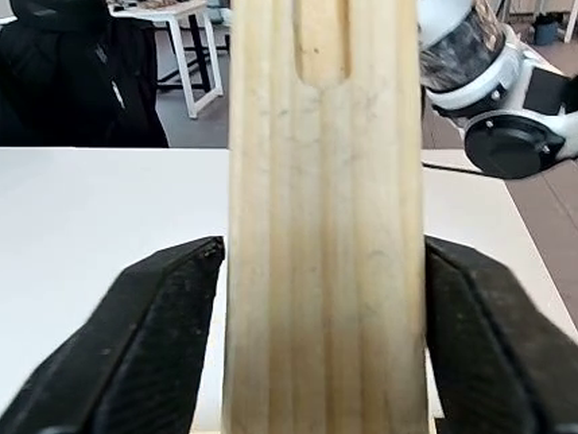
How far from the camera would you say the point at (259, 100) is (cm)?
roughly 8.9 centimeters

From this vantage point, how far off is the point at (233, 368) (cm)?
roughly 8.2 centimeters

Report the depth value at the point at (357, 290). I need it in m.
roughly 0.081 meters

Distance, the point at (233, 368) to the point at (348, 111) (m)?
roughly 0.058 meters

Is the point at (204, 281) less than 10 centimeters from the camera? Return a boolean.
true

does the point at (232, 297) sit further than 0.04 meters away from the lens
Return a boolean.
true

